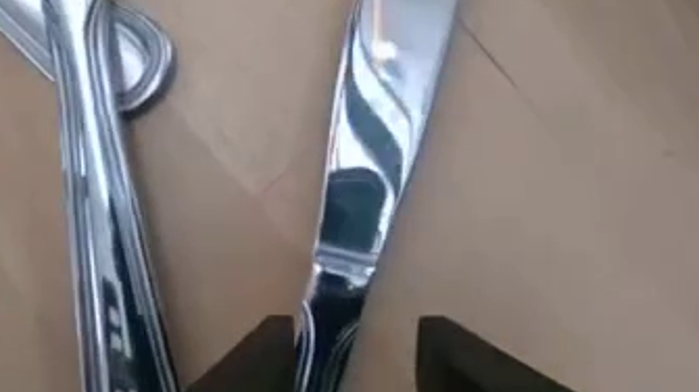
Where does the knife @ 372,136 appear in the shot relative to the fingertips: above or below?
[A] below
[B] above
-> [B] above
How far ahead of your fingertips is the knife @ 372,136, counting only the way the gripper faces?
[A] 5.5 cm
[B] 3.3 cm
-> [B] 3.3 cm
